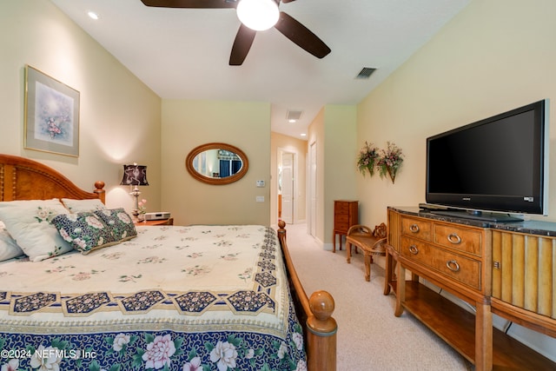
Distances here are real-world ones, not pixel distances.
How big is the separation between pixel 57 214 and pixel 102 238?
1.18ft

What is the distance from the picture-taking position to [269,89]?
3441 mm

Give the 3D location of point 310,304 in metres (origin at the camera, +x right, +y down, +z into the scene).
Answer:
(0.12, 0.43, 0.77)

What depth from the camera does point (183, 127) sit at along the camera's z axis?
387cm

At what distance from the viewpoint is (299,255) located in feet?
12.5

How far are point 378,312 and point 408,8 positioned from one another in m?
2.79

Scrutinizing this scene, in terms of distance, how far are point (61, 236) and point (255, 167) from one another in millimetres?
2808

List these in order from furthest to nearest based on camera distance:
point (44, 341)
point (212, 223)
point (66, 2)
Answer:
1. point (212, 223)
2. point (66, 2)
3. point (44, 341)

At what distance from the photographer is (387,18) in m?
2.00

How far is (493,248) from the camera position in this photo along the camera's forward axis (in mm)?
1197

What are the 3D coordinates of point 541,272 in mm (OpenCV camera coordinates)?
(1239, 408, 1015)

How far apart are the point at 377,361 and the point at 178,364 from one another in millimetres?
1432

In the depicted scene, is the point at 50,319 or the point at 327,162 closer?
the point at 50,319

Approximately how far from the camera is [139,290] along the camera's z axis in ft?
2.92

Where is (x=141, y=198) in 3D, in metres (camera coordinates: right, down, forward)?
(-2.07, 0.20, 3.26)

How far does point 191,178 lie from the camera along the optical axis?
389 centimetres

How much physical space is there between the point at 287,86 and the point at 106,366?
3438 mm

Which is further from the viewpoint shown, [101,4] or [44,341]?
[101,4]

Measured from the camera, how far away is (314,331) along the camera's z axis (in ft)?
2.58

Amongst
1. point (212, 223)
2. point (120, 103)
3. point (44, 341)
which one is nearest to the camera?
point (44, 341)

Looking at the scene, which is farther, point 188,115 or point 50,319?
point 188,115

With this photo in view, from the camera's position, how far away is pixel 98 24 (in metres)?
2.12

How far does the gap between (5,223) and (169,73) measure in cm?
246
